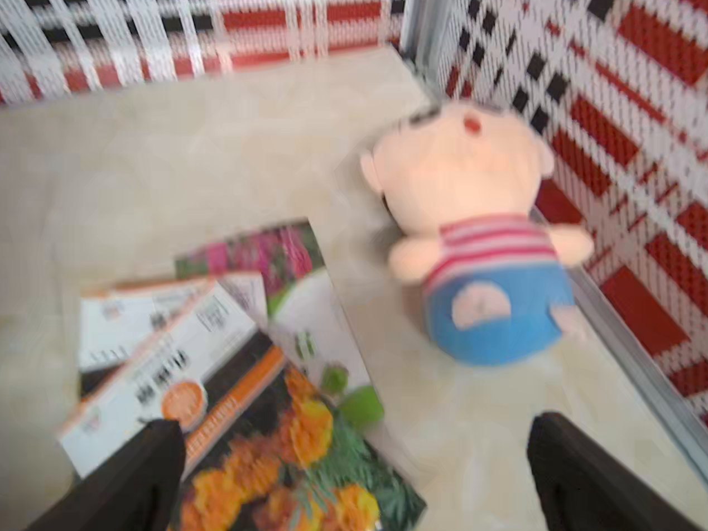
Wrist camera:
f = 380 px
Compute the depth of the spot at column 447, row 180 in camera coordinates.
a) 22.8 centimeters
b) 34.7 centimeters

a

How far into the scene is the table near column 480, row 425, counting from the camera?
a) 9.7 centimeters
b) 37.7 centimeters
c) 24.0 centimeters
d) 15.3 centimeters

c

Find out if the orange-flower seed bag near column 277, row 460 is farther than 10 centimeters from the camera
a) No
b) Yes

b

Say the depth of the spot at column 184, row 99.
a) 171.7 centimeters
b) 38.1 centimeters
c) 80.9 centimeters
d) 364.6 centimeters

b

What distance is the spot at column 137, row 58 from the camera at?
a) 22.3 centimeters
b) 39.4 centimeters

b

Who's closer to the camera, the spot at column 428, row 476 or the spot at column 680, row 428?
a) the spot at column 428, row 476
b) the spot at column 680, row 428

a

